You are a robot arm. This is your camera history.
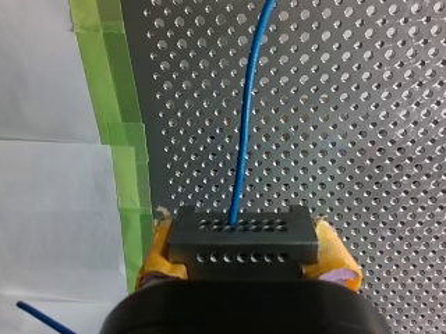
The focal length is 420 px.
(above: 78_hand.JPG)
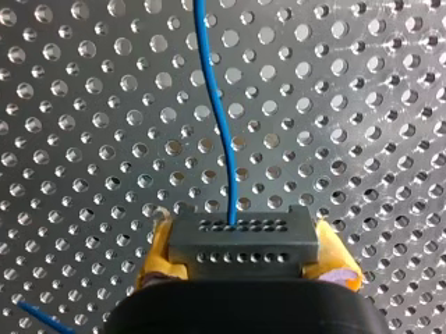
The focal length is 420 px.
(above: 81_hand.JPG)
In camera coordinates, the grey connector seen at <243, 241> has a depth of 0.117 m.
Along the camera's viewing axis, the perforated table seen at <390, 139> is 0.250 m out.
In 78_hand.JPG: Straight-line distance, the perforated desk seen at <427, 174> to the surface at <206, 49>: 0.269 m.
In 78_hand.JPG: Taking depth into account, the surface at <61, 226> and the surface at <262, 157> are 0.272 m apart.
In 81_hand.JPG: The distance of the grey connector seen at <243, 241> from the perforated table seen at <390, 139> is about 0.168 m.
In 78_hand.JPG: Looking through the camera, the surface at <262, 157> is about 0.461 m away.
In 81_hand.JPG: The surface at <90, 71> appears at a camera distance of 0.243 m.
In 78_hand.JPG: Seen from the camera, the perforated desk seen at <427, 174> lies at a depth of 0.449 m.
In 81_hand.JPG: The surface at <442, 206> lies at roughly 0.263 m from the camera.
